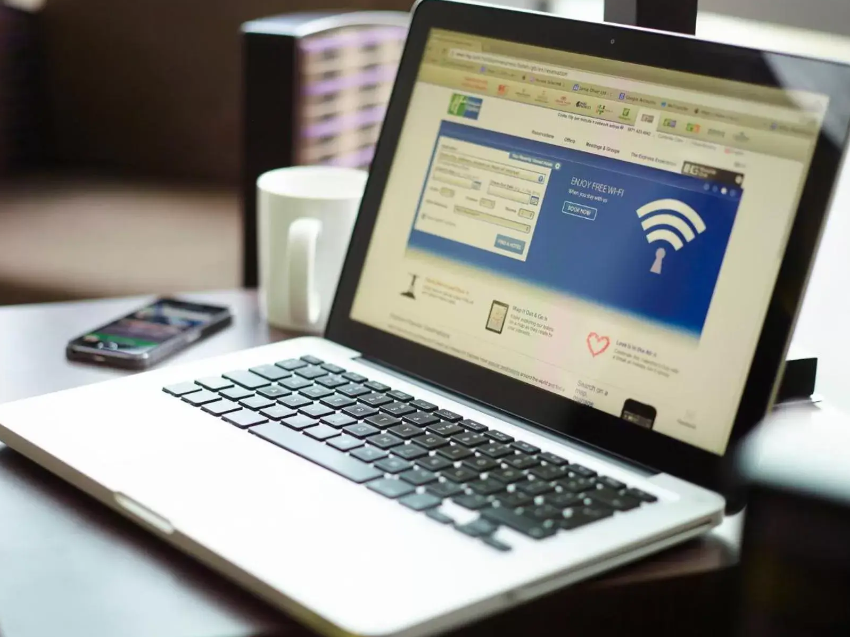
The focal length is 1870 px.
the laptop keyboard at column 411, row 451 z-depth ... 87.2 cm.
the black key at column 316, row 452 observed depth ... 87.2 cm.
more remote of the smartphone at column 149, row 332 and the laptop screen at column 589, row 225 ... The smartphone.
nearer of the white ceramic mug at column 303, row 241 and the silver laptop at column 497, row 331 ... The silver laptop.
